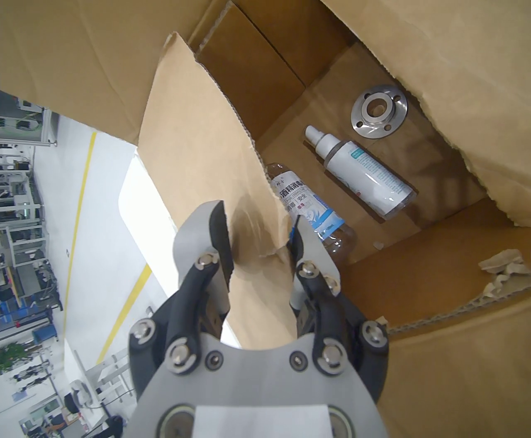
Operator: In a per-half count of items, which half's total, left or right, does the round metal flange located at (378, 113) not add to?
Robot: left
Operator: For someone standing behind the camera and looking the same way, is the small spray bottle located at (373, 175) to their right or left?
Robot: right
